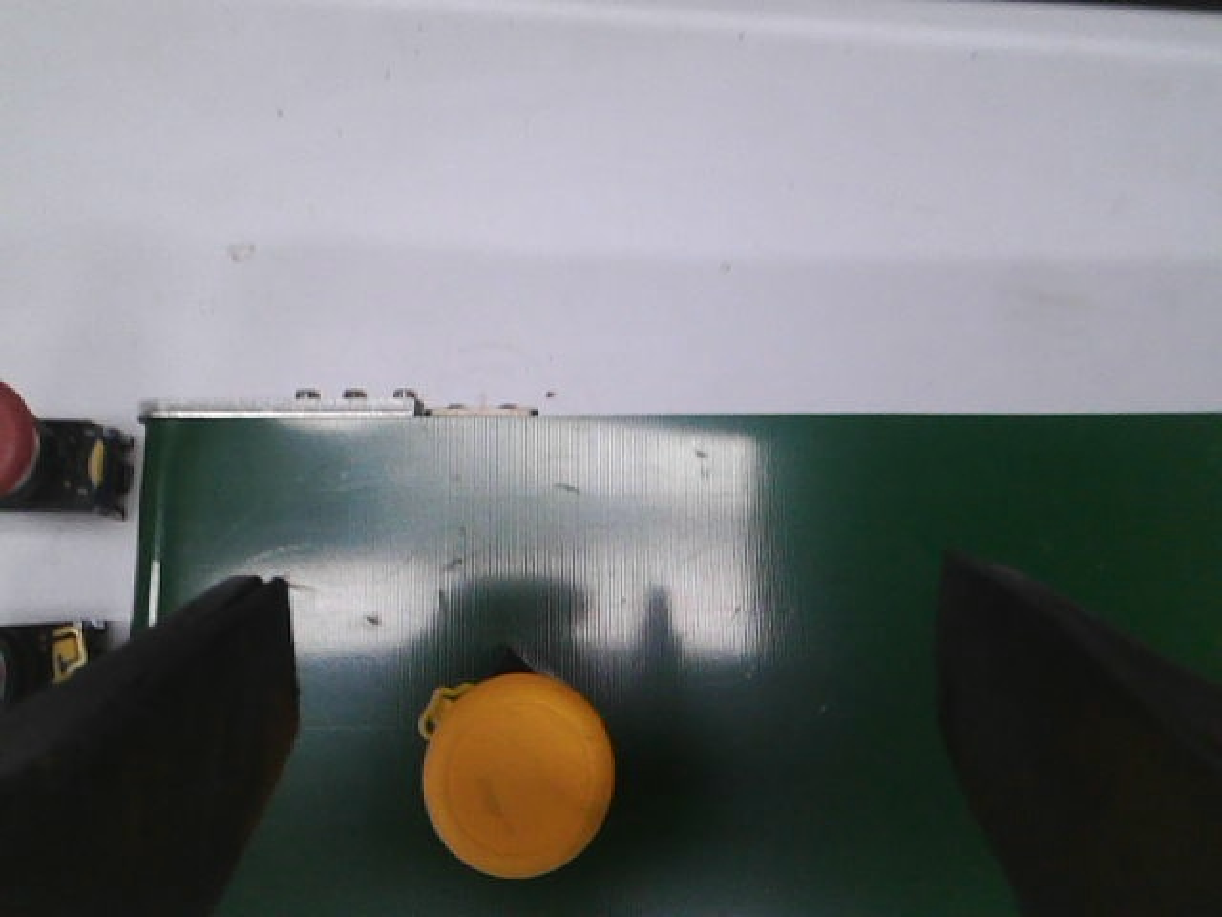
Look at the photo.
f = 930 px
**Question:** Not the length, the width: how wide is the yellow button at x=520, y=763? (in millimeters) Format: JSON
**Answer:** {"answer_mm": 35}

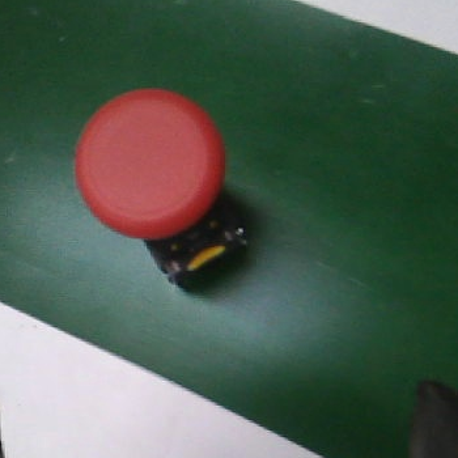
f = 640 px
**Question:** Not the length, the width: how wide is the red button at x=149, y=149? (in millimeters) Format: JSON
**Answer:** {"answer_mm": 38}

